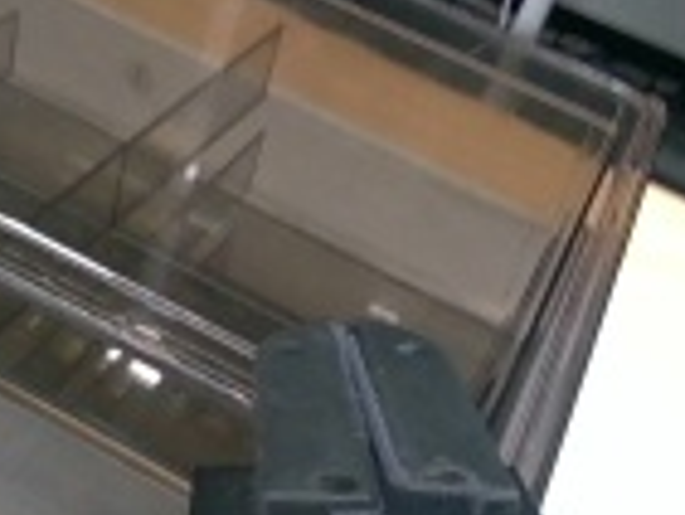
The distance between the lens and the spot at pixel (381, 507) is 3.0in.
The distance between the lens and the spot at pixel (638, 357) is 13.2in.
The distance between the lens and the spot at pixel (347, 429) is 3.4in.
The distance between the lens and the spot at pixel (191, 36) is 9.4in.
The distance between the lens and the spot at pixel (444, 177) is 9.2in.
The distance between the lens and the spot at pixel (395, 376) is 3.7in.
